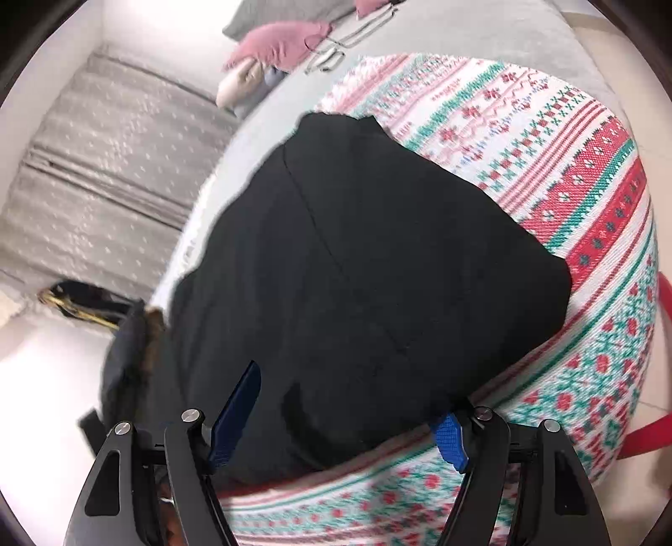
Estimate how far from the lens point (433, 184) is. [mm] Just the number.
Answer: 123
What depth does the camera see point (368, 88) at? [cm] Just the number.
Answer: 26.7
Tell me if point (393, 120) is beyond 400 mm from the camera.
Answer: No.
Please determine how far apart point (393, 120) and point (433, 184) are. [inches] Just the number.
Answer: 5.3
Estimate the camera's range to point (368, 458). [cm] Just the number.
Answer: 12.4
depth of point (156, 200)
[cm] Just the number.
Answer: 183.8
